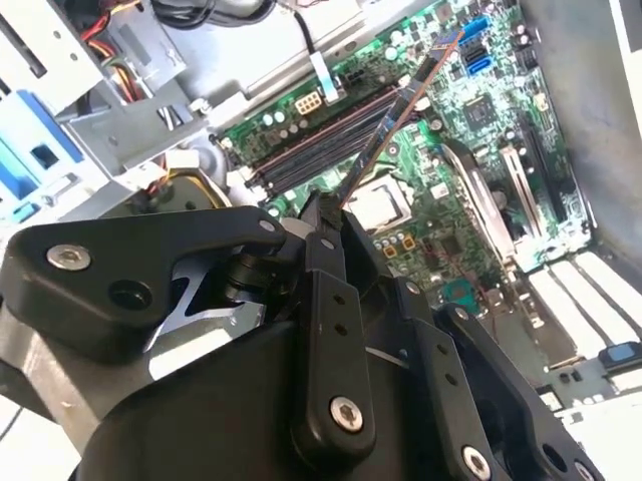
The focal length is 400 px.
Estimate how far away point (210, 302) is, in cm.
10.3
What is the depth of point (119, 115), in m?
0.23
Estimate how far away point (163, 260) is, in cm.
7.8
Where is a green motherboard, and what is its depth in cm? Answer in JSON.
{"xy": [487, 102], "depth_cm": 30.6}
